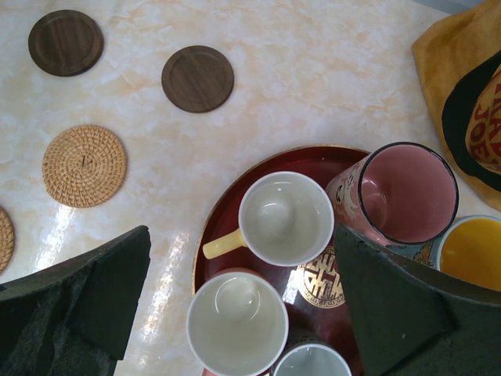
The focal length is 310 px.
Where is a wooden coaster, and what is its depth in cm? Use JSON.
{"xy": [197, 74], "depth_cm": 38.3}
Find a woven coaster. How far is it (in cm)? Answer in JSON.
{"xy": [84, 166], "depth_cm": 35.8}
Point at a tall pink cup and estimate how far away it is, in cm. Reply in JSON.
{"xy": [397, 196], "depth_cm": 33.8}
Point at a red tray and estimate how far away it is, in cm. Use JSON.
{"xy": [310, 289], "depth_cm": 35.0}
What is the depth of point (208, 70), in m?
0.39
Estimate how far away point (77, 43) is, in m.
0.38
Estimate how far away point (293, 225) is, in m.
0.33
